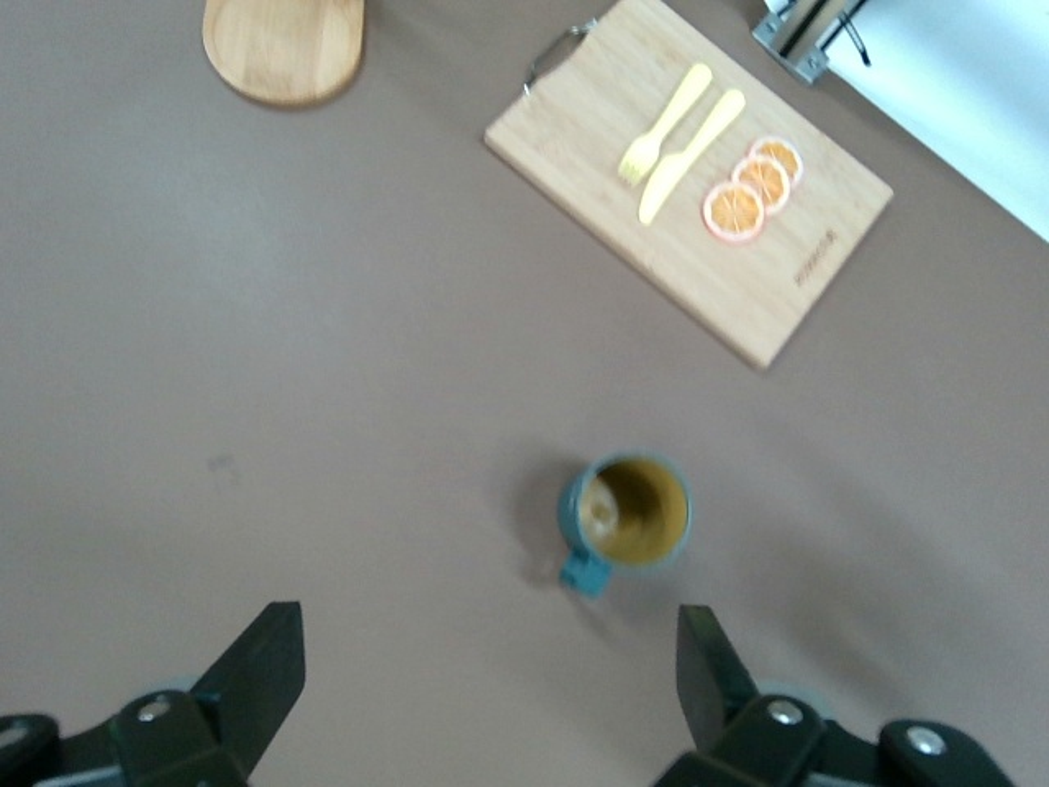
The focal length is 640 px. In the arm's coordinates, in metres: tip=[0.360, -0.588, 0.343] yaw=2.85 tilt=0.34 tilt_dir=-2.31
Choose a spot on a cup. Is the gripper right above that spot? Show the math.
Cup: at (628, 518)
Going straight down, the gripper lands at: (452, 576)
Offset right in the image ≈ 0.136 m
Offset up in the image ≈ 0.042 m
Image right, in the arm's axes = (cos(yaw), sin(yaw)) = (cos(2.85), sin(2.85)) = (-0.958, 0.287)
Image up, in the arm's axes = (-sin(yaw), cos(yaw)) = (-0.287, -0.958)
Move = offset right × image right + offset up × image up = 0.136 × (-0.958, 0.287) + 0.042 × (-0.287, -0.958) = (-0.142, -0.001) m
Goal = tip + move = (0.360, -0.588) + (-0.142, -0.001) = (0.218, -0.589) m
Distance to move = √((-0.142)² + (-0.001)²) = 0.142 m
Lined up (within 0.02 m)? 0.142 ≥ 0.02, so no
